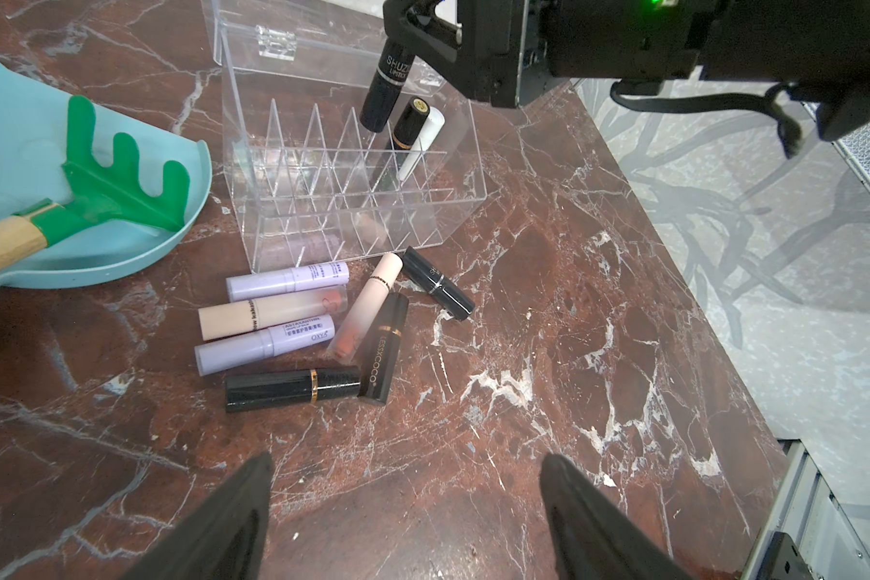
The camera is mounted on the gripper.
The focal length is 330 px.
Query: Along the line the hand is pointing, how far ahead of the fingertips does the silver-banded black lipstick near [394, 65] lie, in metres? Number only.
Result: 0.185
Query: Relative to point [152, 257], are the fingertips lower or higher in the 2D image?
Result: lower
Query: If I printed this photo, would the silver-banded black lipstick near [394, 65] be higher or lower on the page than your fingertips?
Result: higher
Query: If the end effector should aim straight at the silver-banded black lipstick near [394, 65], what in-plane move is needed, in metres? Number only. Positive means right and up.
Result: (-0.006, 0.114)
